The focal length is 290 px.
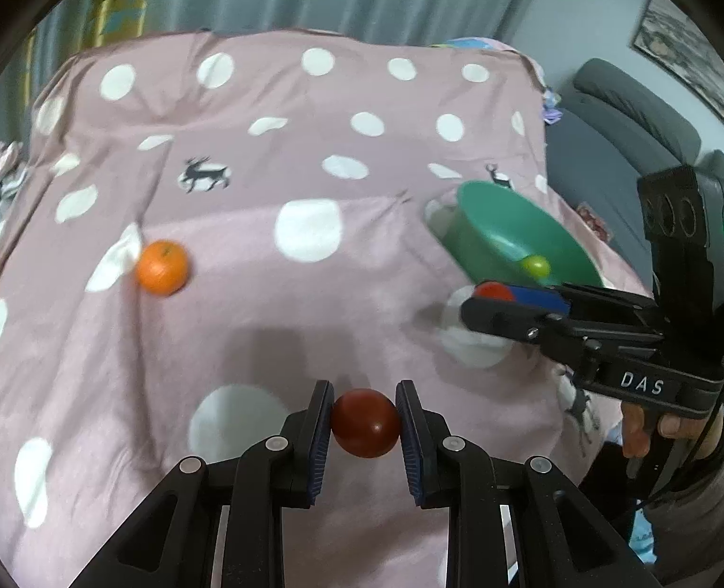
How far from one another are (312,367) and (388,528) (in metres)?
0.118

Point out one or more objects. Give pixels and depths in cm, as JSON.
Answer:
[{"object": "dark red tomato", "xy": [366, 423], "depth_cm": 9.5}, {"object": "pink spotted cloth", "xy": [273, 331], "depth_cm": 20.6}, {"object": "orange", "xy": [162, 267], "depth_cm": 17.6}]

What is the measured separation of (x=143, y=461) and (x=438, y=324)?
0.770 feet

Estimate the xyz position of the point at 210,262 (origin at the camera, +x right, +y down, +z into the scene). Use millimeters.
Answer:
(-131, -29, 227)

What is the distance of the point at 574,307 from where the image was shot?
145 millimetres

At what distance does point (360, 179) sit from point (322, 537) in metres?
0.398

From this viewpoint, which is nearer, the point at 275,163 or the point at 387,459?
the point at 387,459

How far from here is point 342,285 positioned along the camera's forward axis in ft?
0.829

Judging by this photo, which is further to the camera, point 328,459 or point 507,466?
point 328,459

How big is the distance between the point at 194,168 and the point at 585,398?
0.546m

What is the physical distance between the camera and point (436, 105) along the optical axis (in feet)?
1.819

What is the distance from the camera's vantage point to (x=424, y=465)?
2.70 inches

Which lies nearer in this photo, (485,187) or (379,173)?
(485,187)

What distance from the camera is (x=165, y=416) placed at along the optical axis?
13.6 centimetres

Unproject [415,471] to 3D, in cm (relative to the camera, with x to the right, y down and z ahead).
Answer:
(1.5, 5.1, 7.3)

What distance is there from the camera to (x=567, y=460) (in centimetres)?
18.3

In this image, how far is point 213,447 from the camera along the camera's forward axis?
0.139 meters

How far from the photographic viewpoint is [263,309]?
0.216 metres
